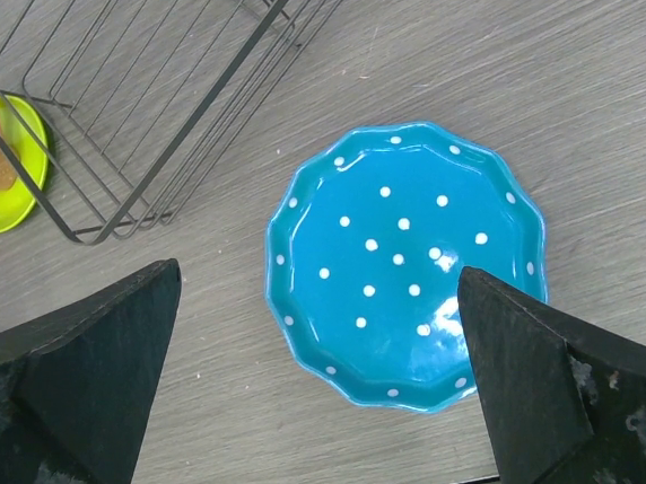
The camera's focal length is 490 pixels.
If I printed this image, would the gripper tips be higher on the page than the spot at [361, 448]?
Yep
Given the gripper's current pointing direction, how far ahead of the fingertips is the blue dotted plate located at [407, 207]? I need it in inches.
~5.7 inches
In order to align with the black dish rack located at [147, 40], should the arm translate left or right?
Left
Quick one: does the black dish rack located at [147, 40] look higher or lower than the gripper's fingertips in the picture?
Higher
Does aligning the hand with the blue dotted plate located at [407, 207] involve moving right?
Yep
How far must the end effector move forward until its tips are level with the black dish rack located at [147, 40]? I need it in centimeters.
~35.5 centimeters
